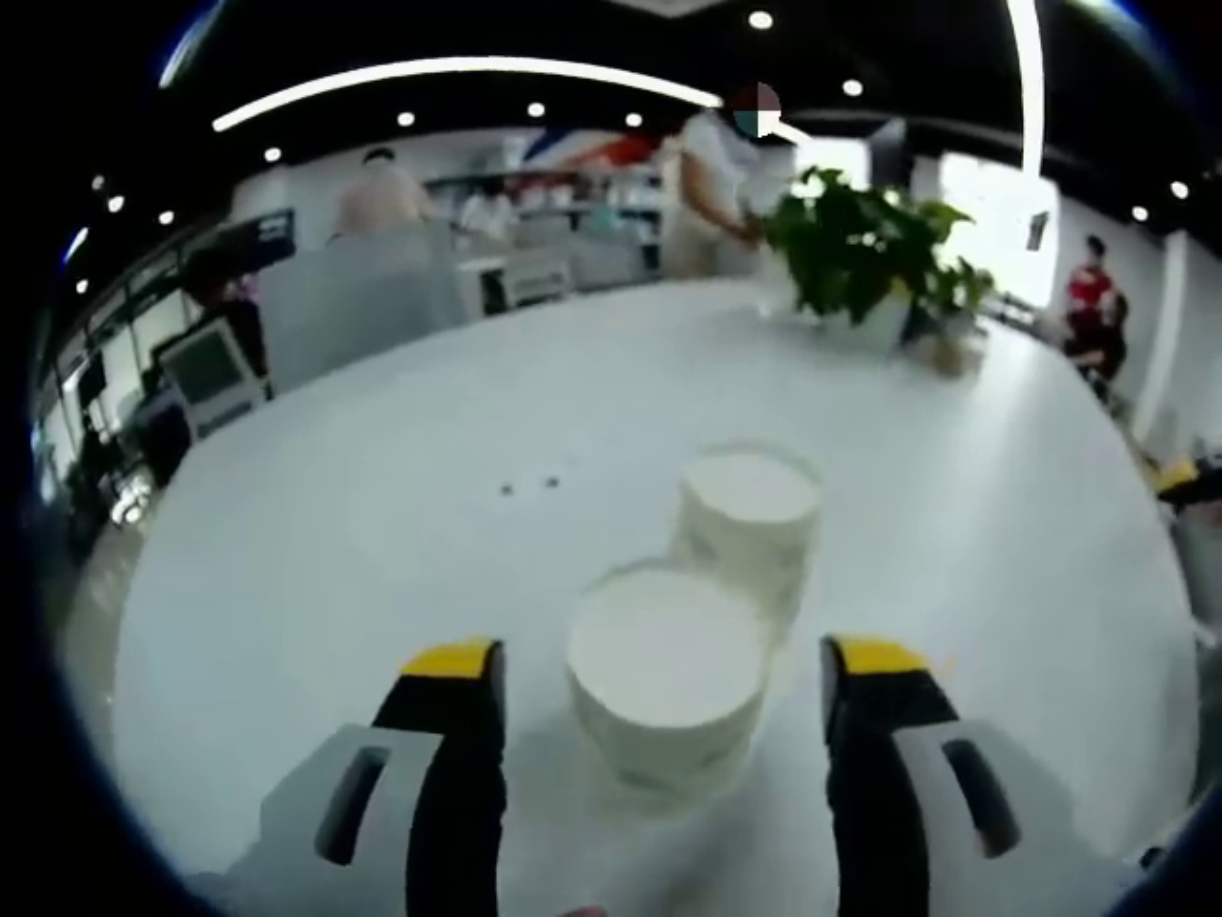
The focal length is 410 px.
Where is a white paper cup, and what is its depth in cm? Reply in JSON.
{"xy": [749, 497], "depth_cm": 13.8}
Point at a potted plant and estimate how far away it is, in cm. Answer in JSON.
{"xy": [860, 249], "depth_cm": 44.6}
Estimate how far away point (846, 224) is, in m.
0.435
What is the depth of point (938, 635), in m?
0.168
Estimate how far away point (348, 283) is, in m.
0.578
